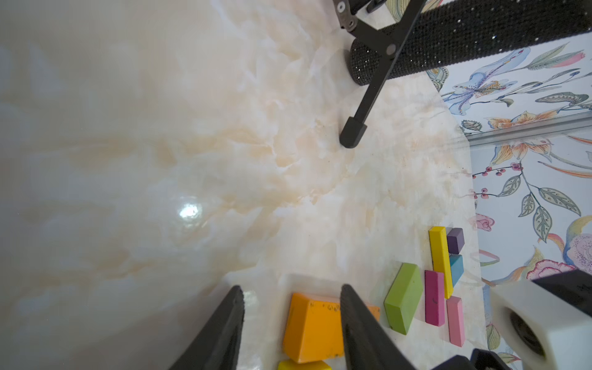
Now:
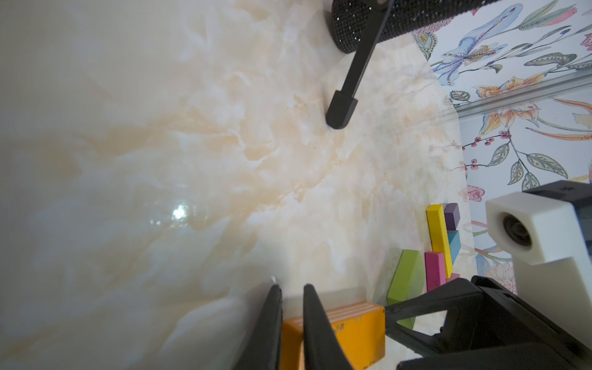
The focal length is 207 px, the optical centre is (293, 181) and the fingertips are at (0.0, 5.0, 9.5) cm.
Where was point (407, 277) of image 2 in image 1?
[405, 287]
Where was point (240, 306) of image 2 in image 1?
[263, 276]
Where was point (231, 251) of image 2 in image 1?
[261, 233]
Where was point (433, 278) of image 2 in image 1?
[431, 295]
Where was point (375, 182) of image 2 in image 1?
[379, 197]
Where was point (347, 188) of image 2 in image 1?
[353, 198]
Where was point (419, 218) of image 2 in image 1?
[421, 237]
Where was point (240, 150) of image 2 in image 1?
[272, 158]
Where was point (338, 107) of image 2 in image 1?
[350, 130]
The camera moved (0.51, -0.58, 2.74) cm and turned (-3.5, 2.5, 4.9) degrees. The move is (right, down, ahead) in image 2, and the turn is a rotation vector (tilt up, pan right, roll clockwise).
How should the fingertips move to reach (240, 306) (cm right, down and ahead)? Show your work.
In image 1: (263, 276)
Lens distortion: small
With the camera's turn undone = (263, 276) rotated by (3.5, -2.5, -4.9) degrees = (262, 264)
Parallax in y = 264 − 306 = -42 px
Pixels from centre = 264 − 181 = 83 px
Depth = (focal length × move down − pixels from centre × move ahead) / parallax = (207 × (-0.58) − 83 × 2.74) / (-42) = (-120.06 − 227.42) / (-42) = -347.48 / (-42) = 8.3 cm
Right of the camera ≈ -2.1 cm
Down from the camera ≈ 4.7 cm
Offset = (right, down, depth) − fingertips = (-2.1, 4.7, 8.3) − (0.0, 5.0, 9.5) = (-2.1, -0.3, -1.2) cm
Between the fingers? maybe
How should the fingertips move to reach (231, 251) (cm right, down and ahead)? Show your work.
In image 1: (261, 233)
Lens distortion: small
With the camera's turn undone = (261, 233) rotated by (3.5, -2.5, -4.9) degrees = (256, 223)
Parallax in y = 223 − 251 = -28 px
Pixels from centre = 223 − 181 = 42 px
Depth = (focal length × move down − pixels from centre × move ahead) / parallax = (207 × (-0.58) − 42 × 2.74) / (-28) = (-120.06 − 115.08) / (-28) = -235.14 / (-28) = 8.4 cm
Right of the camera = (x − centre x) × depth / focal length = (231 − 293) × 8.4 / 207 = -2.5 cm
Down from the camera = (y − centre y) × depth / focal length = (251 − 181) × 8.4 / 207 = 2.8 cm
Offset = (right, down, depth) − fingertips = (-2.5, 2.8, 8.4) − (0.0, 5.0, 9.5) = (-2.5, -2.2, -1.1) cm
Between the fingers? no
